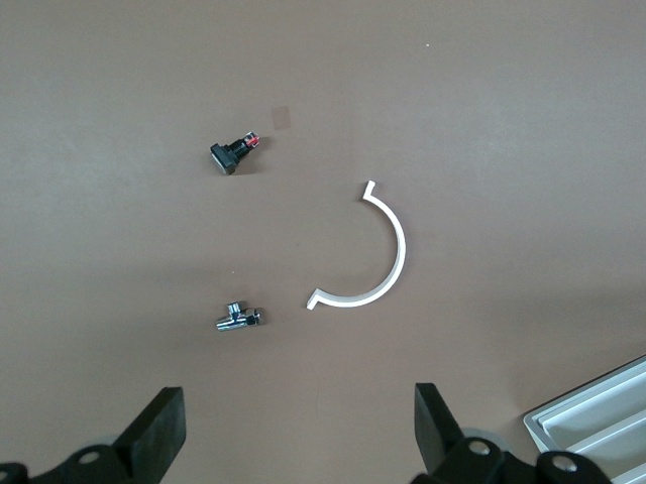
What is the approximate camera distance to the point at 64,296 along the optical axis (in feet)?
1.840

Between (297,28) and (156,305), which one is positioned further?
(156,305)

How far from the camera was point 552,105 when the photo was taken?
514 mm

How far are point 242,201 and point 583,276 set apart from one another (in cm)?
48.7

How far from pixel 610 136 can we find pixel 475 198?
19.4cm

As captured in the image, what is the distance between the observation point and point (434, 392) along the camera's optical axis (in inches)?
5.41

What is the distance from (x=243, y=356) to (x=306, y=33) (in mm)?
453

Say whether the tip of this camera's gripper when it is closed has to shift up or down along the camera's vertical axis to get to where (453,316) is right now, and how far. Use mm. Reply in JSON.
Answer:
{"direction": "down", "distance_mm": 37}

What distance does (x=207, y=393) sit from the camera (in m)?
0.576

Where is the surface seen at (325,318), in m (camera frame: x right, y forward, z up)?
(-0.001, 0.558, -0.102)

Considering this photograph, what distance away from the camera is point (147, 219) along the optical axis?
545mm

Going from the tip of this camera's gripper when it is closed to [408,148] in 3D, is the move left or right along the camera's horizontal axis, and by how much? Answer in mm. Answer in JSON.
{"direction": "right", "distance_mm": 121}

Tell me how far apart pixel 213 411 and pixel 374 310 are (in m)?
0.285

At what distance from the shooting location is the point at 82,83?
522mm

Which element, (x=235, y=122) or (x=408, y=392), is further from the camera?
(x=408, y=392)

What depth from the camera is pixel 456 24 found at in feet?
1.655

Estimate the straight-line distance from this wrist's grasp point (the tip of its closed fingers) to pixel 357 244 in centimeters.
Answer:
38.8

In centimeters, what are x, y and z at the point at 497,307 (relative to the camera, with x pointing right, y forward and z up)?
(24.1, 55.0, -8.6)

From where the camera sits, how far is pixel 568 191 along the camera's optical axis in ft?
1.732

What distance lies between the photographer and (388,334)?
1.833 ft

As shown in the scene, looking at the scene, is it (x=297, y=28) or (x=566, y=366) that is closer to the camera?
(x=297, y=28)

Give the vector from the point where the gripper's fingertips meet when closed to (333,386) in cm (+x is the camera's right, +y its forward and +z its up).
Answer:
(2.1, 40.7, -14.3)

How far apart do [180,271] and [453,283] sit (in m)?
0.386

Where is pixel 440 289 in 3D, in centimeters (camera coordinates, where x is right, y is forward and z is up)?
(16.1, 54.9, -6.1)

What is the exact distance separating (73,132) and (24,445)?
0.474m
